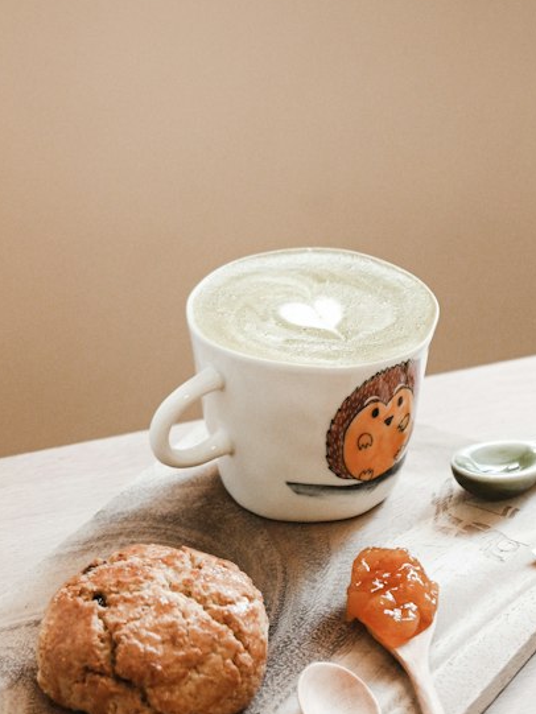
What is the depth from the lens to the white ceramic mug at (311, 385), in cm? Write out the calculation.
Opposite edges: (346, 250), (265, 519)
True size across the view ≈ 14.1 cm
Size in the image = √((346 - 265)² + (519 - 250)²) = 281 px
Focal length ≈ 1540 px
Depth = focal length × true size / size in the image = 1540 × 14.1 / 281 = 77.3 cm
